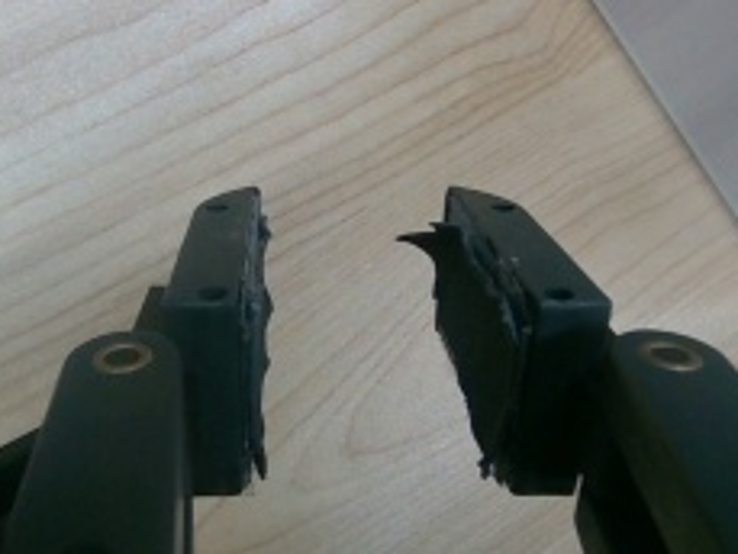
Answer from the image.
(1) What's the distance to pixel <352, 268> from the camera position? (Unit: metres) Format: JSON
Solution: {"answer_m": 0.17}
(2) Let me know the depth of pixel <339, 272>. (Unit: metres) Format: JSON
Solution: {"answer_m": 0.17}
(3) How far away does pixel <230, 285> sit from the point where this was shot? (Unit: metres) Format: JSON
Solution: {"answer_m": 0.08}
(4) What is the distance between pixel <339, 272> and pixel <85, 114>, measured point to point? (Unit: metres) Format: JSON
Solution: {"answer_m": 0.07}
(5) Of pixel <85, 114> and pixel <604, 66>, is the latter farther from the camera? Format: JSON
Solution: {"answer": true}
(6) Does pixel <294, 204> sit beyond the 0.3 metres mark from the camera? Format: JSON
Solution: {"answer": false}
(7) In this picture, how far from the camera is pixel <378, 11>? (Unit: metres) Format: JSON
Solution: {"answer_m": 0.17}
